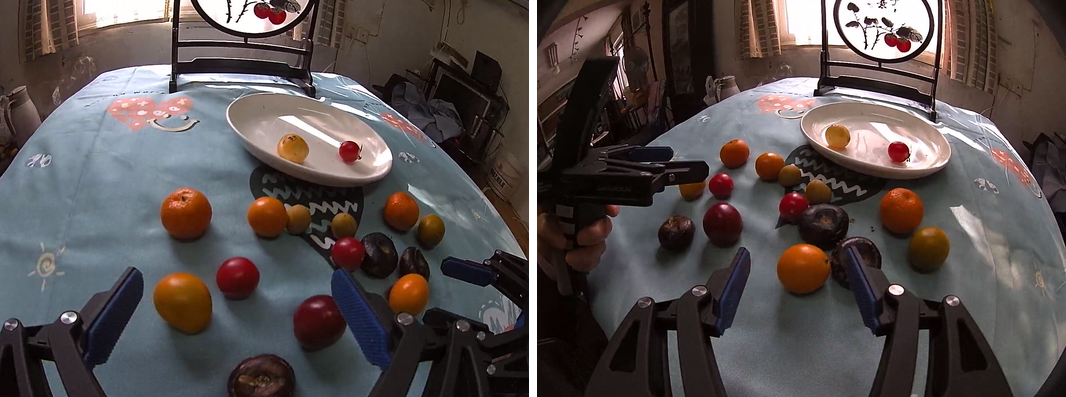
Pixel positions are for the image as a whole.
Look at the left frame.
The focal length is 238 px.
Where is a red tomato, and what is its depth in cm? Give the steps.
Location: (237, 277)
Endpoints: (223, 261), (251, 293)
Apparent size = sqrt((251 - 223)**2 + (293 - 261)**2) = 43 px
Real size ~ 3.0 cm
Depth = focal length * real size / apparent size = 238 * 3.0 / 43 = 16.6 cm
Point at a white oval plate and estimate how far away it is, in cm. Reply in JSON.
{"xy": [268, 118], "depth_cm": 38.2}
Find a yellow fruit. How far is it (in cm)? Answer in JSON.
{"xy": [293, 146], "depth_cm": 26.7}
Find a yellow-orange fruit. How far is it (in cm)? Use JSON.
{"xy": [181, 301], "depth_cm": 13.2}
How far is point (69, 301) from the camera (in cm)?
14.1
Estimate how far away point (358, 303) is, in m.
0.082
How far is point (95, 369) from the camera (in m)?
0.110
